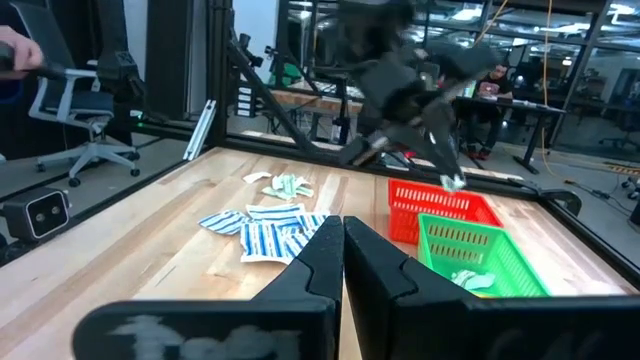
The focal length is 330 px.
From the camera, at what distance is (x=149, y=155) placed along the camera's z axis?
2.783 m

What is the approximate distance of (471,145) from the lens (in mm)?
3639

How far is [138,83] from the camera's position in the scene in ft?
2.467

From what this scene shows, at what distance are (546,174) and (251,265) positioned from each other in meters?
4.091

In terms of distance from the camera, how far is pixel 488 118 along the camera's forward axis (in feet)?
11.615

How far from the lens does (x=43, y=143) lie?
95.50 inches

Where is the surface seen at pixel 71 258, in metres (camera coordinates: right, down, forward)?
(-0.264, 0.087, 0.345)

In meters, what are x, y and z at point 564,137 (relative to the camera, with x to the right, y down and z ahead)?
(2.958, -0.477, 3.894)

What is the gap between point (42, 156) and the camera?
2366 millimetres

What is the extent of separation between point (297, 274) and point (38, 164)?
2987 mm

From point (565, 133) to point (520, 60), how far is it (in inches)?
41.88

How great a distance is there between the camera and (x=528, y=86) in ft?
12.176

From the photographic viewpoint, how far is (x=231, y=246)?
1.324 feet

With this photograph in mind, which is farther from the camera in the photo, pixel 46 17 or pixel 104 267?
pixel 46 17

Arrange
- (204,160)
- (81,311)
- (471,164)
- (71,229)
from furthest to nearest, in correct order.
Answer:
(471,164) → (204,160) → (71,229) → (81,311)

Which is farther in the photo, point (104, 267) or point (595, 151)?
point (595, 151)

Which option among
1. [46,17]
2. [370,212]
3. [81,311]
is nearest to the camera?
[81,311]

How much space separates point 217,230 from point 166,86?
353.7 centimetres

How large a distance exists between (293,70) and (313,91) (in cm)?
51.6

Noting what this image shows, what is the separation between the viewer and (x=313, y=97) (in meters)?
1.731

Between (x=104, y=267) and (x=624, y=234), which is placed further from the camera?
(x=624, y=234)

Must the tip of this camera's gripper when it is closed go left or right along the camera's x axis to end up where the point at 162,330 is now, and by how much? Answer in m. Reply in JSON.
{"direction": "left", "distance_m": 0.027}

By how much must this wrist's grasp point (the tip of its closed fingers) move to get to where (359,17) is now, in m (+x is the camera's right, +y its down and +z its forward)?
(0.028, -0.172, 0.203)

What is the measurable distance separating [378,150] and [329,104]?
1.401 meters

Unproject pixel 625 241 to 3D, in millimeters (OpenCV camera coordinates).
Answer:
(2258, 474, 2383)

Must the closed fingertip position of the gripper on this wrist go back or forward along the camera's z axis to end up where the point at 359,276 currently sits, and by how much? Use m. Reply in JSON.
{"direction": "back", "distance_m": 0.025}

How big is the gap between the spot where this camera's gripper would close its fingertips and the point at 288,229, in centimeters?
34.8
